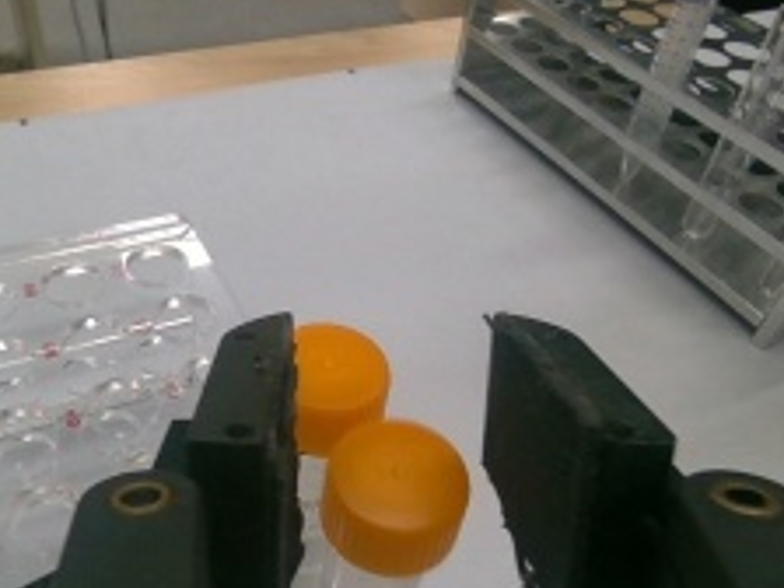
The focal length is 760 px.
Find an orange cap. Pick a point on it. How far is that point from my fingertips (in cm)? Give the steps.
Where the fingertips would meet: pixel (382, 381), depth: about 11.2 cm
Orange cap: pixel (393, 502), depth: about 9.8 cm
Ahead = object depth - fingertip depth = 9.8 - 11.2 = -1.4 cm
Right of the fingertips: about 0.0 cm
Down from the fingertips: about 1.5 cm
Straight-line distance = sqrt(ahead^2 + right^2 + down^2) = sqrt((-1.4)^2 + 0.0^2 + 1.5^2) = 2.1 cm
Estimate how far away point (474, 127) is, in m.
0.436
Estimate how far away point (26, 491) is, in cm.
16.4
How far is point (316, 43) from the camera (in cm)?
54.7
